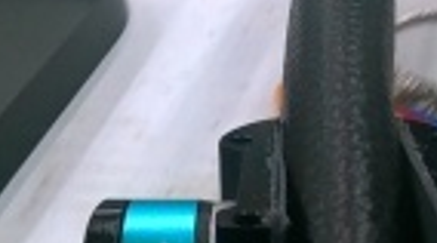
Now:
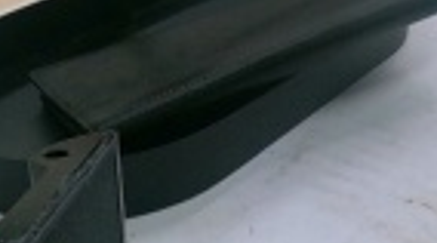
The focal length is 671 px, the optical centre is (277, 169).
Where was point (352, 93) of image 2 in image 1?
[88, 92]
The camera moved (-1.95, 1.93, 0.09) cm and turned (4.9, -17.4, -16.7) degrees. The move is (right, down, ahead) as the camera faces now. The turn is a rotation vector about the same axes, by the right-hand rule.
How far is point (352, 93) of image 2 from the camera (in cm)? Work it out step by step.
Same point in image 1: (88, 92)
Lens distortion: small
Corrected for the turn = (88, 92) rotated by (-4.9, 17.4, 16.7) degrees = (315, 131)
Parallax in y = 131 - 93 = 38 px
Pixels from centre = 131 - 169 = -38 px
Depth = (focal length × move down - pixels from centre × move ahead) / parallax = (671 × 1.93 - (-38) × 0.09) / 38 = (1295.03 - (-3.42)) / 38 = 1298.45 / 38 = 34.2 cm
